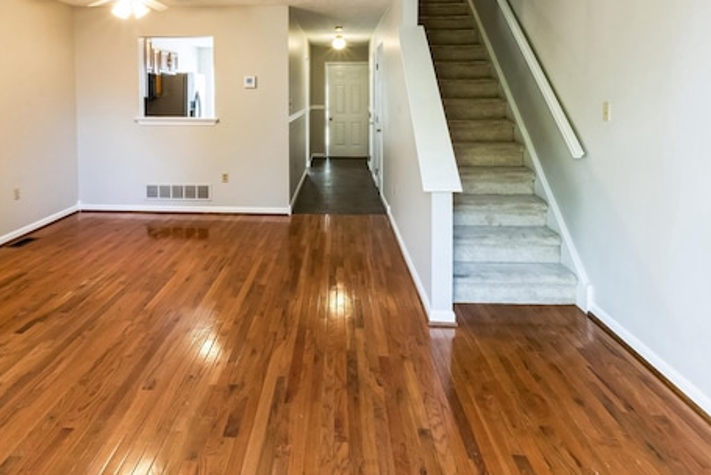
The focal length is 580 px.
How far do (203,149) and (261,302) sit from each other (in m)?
3.10

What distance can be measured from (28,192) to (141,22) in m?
2.17

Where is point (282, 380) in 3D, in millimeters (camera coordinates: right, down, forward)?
(-339, 649, 2655)

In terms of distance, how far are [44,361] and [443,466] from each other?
6.38 feet

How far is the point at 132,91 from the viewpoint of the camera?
239 inches

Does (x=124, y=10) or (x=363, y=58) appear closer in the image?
(x=124, y=10)

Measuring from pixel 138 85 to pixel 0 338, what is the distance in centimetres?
381

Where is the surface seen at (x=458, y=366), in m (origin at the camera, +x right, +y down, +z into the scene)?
(0.49, 0.62, 2.87)

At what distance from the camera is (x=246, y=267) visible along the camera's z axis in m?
4.38

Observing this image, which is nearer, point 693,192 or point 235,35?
point 693,192

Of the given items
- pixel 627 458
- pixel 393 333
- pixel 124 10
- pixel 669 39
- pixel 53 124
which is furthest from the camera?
pixel 53 124

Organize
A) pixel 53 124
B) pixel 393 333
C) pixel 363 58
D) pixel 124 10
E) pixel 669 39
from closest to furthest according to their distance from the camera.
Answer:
pixel 669 39, pixel 393 333, pixel 124 10, pixel 53 124, pixel 363 58

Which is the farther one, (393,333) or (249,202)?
(249,202)

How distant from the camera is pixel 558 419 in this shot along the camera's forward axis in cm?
242

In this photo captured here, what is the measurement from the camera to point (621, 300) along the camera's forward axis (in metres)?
3.22

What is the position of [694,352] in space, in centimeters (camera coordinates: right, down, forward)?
(143, 48, 258)

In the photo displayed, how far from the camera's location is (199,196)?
6.30 metres

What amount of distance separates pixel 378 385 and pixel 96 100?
5042mm

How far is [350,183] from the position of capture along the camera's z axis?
8466 mm

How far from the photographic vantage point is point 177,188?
629 centimetres

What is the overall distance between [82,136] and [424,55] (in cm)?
407

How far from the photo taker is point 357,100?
1130cm

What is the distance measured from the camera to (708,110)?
94.5 inches
